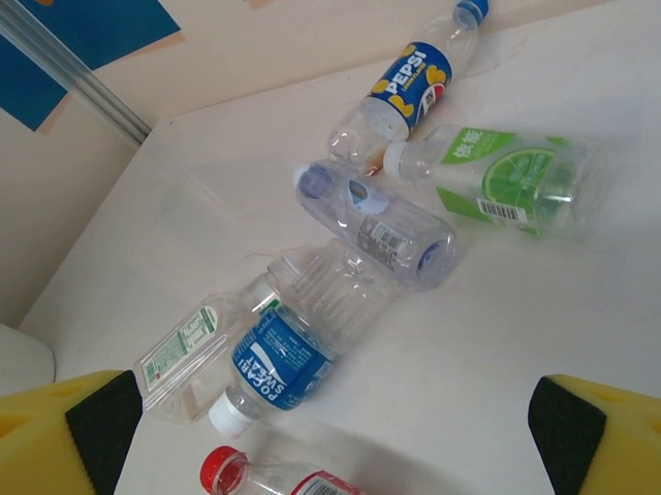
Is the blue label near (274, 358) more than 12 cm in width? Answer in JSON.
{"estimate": false}
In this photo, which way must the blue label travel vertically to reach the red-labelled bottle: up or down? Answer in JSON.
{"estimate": "down"}
